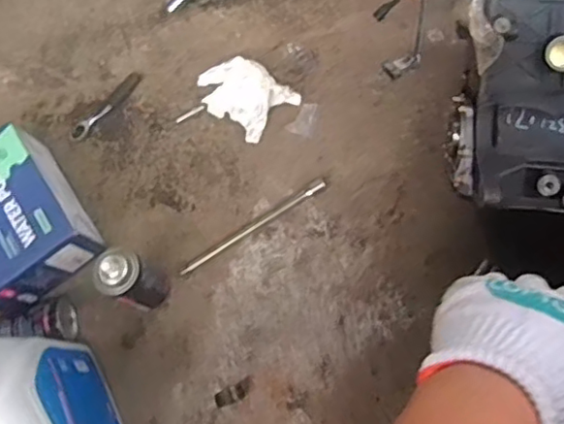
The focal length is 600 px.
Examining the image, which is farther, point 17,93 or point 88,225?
point 17,93

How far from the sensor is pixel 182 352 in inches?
35.29

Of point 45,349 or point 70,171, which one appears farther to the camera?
point 70,171

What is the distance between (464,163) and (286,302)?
1.090 ft

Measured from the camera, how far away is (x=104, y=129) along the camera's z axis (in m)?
1.001

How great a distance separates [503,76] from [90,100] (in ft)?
2.219

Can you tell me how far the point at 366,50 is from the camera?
1010 millimetres

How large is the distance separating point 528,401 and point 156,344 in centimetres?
65.6

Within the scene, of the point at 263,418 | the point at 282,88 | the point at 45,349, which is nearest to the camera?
the point at 45,349

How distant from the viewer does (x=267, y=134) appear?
953mm

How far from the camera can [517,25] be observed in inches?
26.20

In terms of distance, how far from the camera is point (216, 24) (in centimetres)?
98.6

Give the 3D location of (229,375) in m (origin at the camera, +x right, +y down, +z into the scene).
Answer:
(-0.071, 0.217, 0.880)

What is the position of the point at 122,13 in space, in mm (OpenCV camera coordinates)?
(-273, -342, 995)

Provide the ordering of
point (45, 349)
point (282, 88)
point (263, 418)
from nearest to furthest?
point (45, 349)
point (263, 418)
point (282, 88)

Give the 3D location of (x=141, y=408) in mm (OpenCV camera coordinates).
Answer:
(-193, 262, 892)

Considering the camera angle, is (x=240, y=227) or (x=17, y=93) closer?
(x=240, y=227)

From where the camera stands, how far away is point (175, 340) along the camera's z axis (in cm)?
90.0

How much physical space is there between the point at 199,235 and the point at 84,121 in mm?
274

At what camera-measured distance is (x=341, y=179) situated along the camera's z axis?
93.1 cm

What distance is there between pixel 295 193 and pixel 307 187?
0.031m

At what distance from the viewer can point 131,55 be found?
1.001 m

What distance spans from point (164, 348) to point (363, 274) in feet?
0.992
